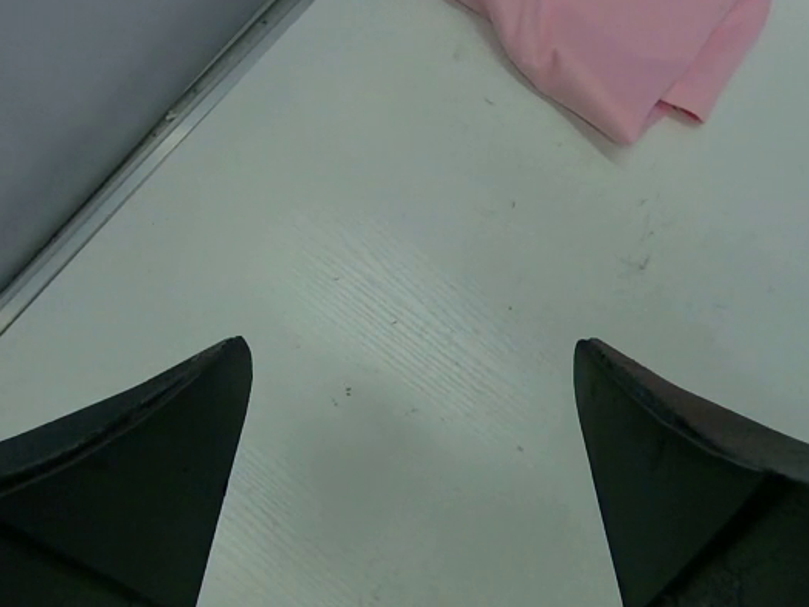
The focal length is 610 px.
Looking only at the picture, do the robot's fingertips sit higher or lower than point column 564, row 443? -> In the picture, the robot's fingertips appear higher than point column 564, row 443.
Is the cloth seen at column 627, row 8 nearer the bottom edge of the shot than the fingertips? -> No.
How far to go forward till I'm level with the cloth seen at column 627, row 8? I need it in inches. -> The along-axis distance from the fingertips to the cloth seen at column 627, row 8 works out to 12.5 in.
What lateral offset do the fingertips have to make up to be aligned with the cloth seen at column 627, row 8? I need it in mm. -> With respect to the gripper tips, the lateral displacement of the cloth seen at column 627, row 8 is 130 mm to the right.
